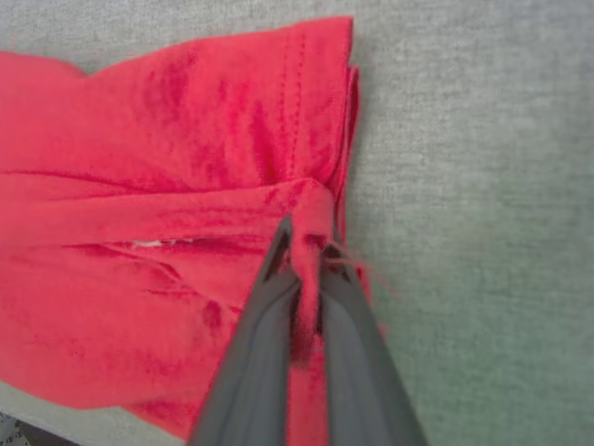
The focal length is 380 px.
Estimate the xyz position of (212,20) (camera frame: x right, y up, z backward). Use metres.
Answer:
(-0.027, 0.065, -0.116)

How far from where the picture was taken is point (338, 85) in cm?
9.4

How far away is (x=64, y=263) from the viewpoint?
0.137 metres

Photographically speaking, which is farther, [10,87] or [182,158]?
[10,87]

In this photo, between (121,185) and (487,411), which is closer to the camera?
(487,411)

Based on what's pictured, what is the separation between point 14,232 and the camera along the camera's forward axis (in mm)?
134

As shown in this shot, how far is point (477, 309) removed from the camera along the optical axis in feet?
0.313

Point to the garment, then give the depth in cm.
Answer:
(84, 163), 12.7 cm

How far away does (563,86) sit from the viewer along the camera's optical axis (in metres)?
0.086

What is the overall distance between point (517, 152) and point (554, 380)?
0.057m

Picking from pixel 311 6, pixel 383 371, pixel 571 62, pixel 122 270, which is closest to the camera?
pixel 383 371

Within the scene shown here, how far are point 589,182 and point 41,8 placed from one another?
7.89 inches

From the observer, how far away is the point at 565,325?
0.293 ft

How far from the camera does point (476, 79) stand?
92 millimetres

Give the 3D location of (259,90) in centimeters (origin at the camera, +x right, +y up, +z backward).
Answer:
(-1.1, 3.7, -10.1)

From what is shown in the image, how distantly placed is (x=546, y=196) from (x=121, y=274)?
12.9cm

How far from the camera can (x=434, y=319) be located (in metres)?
0.099

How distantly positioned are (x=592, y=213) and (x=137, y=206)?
0.123m
